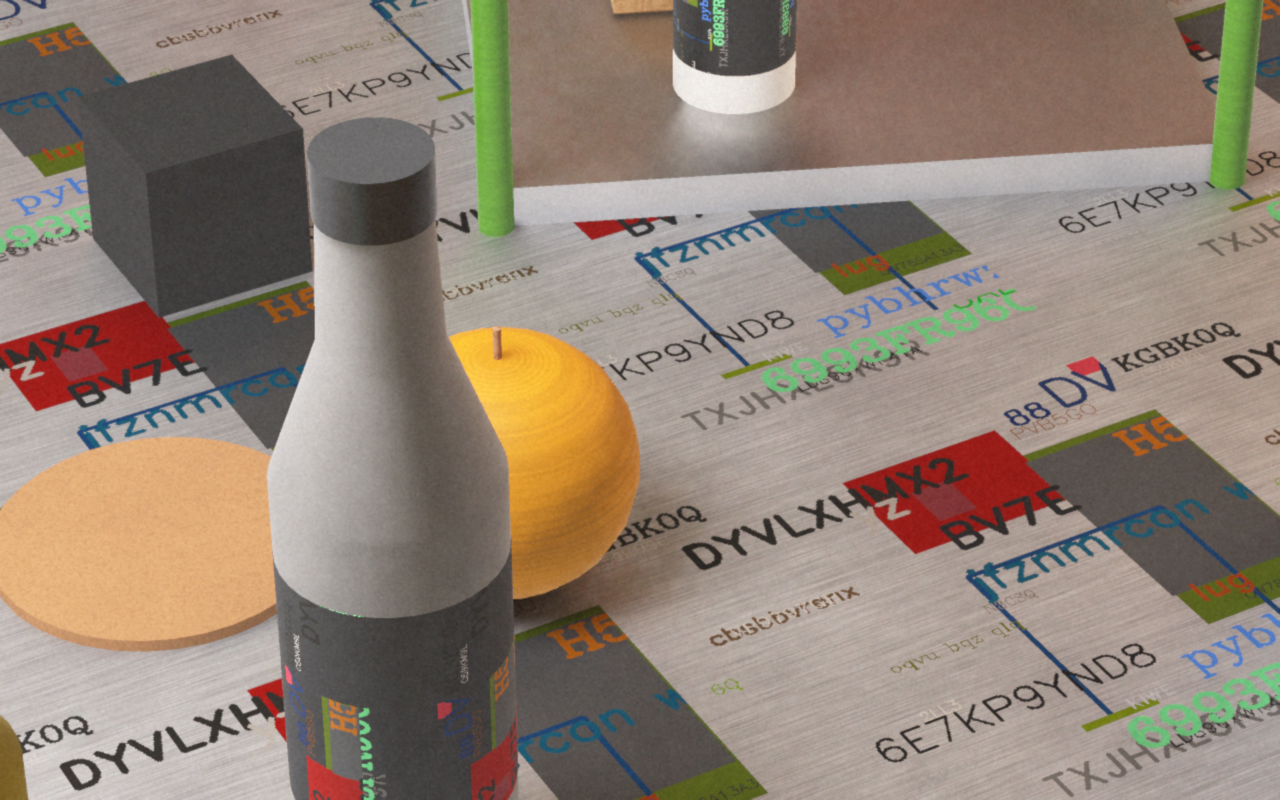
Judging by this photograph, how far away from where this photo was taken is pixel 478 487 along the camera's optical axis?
0.932m

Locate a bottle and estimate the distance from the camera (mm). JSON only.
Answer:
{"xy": [390, 506], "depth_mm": 921}

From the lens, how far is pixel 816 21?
1.380 metres

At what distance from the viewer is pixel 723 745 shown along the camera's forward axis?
1074mm

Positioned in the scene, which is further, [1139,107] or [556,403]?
[1139,107]

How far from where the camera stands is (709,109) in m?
1.328

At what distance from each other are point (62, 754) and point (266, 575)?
92 mm

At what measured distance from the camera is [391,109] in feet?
4.462

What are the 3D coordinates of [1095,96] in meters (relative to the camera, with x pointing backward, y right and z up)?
(-1.336, 0.160, 0.106)

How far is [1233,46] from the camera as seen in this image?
1.282 m

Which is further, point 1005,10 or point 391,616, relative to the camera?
point 1005,10

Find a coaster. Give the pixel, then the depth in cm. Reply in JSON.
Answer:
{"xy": [142, 545], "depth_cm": 114.4}

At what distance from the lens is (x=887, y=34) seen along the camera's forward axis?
1372 mm

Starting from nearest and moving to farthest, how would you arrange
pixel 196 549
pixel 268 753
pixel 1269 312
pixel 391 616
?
pixel 391 616, pixel 268 753, pixel 196 549, pixel 1269 312

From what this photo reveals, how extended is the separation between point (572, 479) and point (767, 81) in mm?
279

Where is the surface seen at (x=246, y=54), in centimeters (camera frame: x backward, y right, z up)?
(-139.3, -14.4, 12.6)

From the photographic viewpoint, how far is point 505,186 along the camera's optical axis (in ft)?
4.203

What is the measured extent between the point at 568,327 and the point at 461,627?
0.311 meters

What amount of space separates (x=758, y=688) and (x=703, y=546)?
0.069 m
